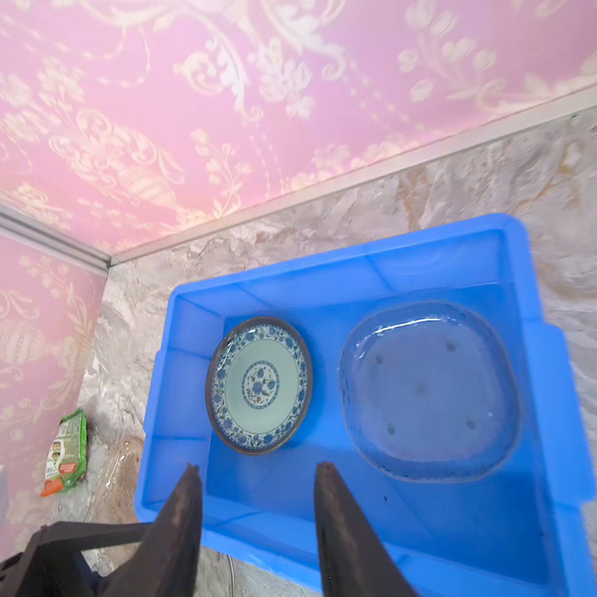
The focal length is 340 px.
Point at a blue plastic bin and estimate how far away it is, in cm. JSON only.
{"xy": [491, 536], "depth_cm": 25.4}
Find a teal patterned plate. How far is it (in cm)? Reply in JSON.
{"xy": [259, 371], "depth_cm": 41.4}
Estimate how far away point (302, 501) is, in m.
0.344
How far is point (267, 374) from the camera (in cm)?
40.8
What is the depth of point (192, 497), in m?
0.082
